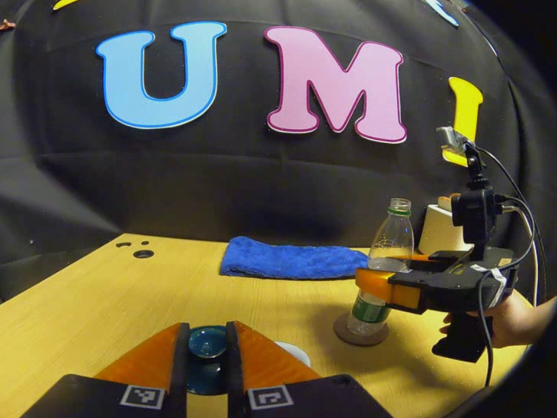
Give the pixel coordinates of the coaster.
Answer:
(363,340)

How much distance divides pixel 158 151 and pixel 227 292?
1.299ft

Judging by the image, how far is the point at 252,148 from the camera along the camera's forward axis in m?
0.540

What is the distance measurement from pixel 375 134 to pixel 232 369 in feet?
1.995

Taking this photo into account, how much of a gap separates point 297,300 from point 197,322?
0.620 ft

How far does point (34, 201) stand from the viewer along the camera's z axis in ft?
1.445

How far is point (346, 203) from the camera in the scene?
24.44 inches

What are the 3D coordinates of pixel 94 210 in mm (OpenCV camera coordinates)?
(-523, 5, 557)

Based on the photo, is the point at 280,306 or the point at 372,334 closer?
the point at 372,334

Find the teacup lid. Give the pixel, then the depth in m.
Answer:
(207,343), 0.110 m

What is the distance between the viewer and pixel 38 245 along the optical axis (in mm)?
452

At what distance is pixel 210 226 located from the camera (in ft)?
2.023

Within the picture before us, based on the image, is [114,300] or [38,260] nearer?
[114,300]

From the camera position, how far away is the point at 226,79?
18.37 inches

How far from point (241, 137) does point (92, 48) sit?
49.6cm

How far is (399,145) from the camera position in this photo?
57.4cm

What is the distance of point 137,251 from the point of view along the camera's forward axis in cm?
53.3

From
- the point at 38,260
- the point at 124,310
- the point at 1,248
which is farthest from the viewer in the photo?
the point at 38,260

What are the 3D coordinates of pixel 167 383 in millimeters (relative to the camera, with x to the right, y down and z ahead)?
(-36, 80, 66)
